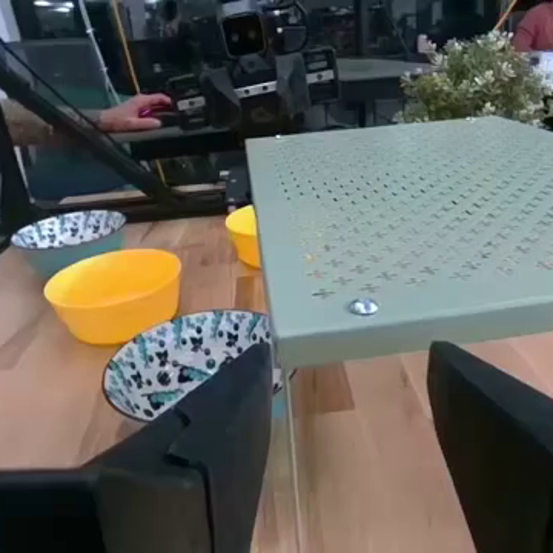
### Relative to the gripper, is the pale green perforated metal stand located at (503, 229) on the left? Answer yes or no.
No

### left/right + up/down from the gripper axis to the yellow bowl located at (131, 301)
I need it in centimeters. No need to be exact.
16 to the left, 11 down

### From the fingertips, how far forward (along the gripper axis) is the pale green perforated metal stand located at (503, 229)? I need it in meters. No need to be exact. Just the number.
0.11

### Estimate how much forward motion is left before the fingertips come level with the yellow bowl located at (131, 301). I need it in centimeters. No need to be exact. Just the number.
28

